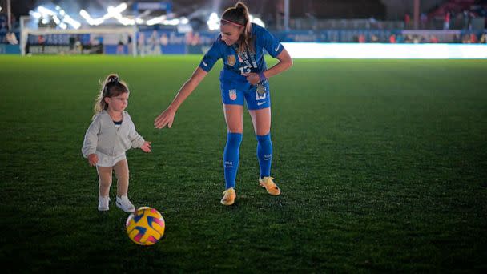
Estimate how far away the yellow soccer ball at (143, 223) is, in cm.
412.1
